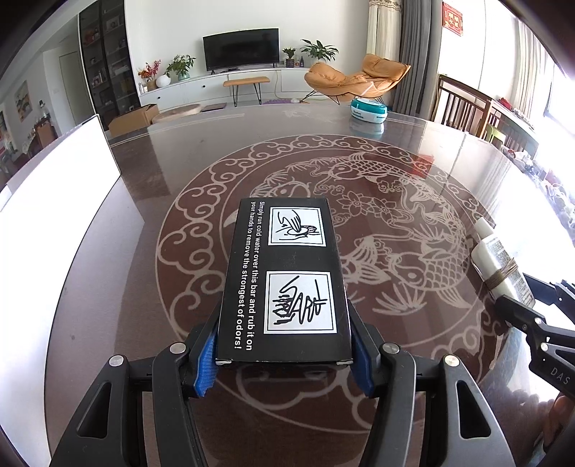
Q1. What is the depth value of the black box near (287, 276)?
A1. Close to 10.5 cm.

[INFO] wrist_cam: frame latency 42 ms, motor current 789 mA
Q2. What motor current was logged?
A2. 789 mA

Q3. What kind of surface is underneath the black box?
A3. A dark, glossy patterned table

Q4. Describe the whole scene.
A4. A black box with white text and two drawings of hands is held between black gripper fingers above a dark, glossy table with a light swirling pattern. Another gripper is at the right edge, next to a pale object. Behind the table are a tan chair, a white cabinet with plants, a television and some curtains.

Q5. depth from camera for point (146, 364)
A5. It's roughly 6.8 cm from the lens.

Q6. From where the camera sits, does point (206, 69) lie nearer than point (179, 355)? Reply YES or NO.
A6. NO

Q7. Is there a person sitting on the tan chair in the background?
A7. No, the tan chair is empty.

